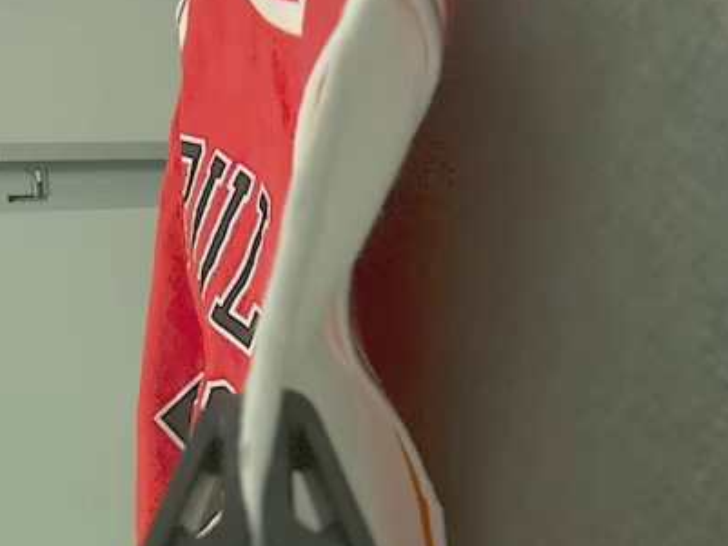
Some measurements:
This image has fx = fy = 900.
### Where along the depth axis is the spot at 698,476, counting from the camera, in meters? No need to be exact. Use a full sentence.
In this image, the depth of the spot at 698,476 is roughly 0.14 m.

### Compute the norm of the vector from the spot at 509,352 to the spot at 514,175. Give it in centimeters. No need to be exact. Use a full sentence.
distance from the spot at 509,352 to the spot at 514,175 is roughly 3 cm

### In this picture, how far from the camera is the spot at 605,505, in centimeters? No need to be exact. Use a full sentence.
Looking through the camera, the spot at 605,505 is about 16 cm away.

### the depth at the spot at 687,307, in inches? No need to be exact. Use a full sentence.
The camera sees the spot at 687,307 at a depth of 5 in.

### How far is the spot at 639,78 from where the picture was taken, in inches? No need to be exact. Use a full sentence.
Looking through the camera, the spot at 639,78 is about 6 in away.

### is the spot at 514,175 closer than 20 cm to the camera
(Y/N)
Y

